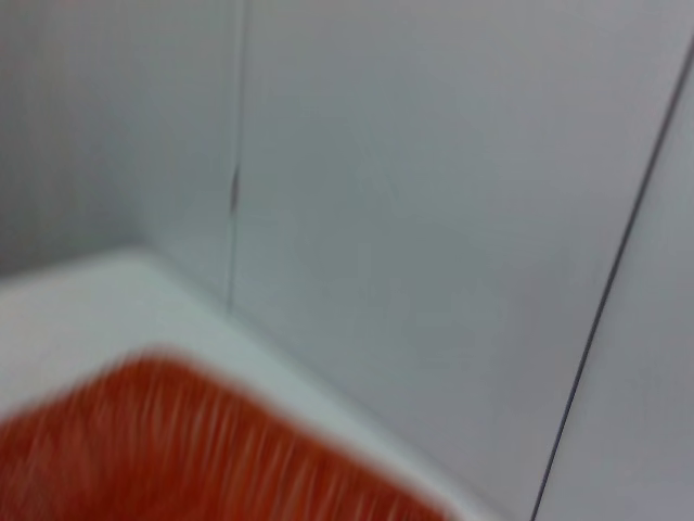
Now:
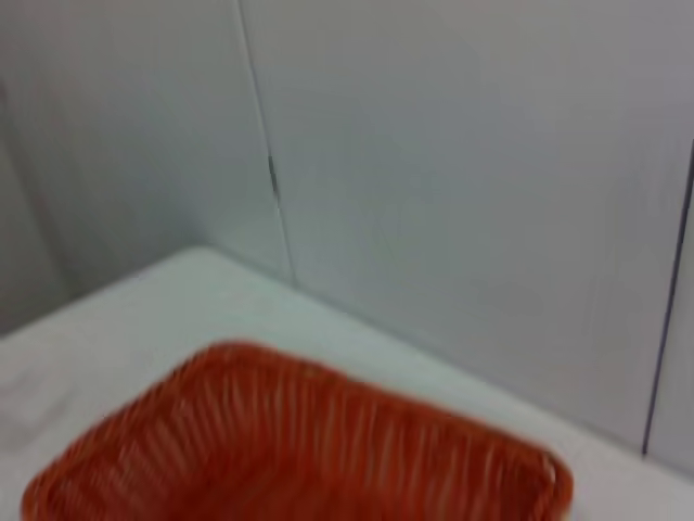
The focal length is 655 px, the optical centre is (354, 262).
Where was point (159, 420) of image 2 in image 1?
[76, 424]
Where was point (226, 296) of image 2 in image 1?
[156, 317]
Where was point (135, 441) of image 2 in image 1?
[47, 441]
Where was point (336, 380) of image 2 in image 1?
[259, 416]
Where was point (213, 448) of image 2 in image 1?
[121, 463]
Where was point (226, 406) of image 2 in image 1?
[143, 423]
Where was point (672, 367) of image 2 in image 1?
[566, 457]
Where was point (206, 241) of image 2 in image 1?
[145, 259]
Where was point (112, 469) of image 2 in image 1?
[19, 467]
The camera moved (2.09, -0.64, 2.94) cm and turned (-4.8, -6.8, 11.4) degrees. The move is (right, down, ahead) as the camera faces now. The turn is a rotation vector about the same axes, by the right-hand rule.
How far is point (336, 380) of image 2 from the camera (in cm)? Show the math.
In image 1: (259, 416)
Lens distortion: small
With the camera's turn undone = (259, 416) rotated by (4.8, 6.8, -11.4) degrees = (364, 366)
Parallax in x = 364 - 336 = 28 px
Pixels from centre = 364 - 354 = 10 px
Depth = (focal length × move right - pixels from centre × move ahead) / parallax = (655 × 2.09 - 10 × 2.94) / 28 = (1368.95 - 29.4) / 28 = 1339.55 / 28 = 47.8 cm
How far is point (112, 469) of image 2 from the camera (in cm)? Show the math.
In image 1: (19, 467)
Lens distortion: small
With the camera's turn undone = (19, 467) rotated by (4.8, 6.8, -11.4) degrees = (156, 450)
Parallax in x = 156 - 112 = 44 px
Pixels from centre = 156 - 354 = -198 px
Depth = (focal length × move right - pixels from centre × move ahead) / parallax = (655 × 2.09 - (-198) × 2.94) / 44 = (1368.95 - (-582.12)) / 44 = 1951.07 / 44 = 44.3 cm
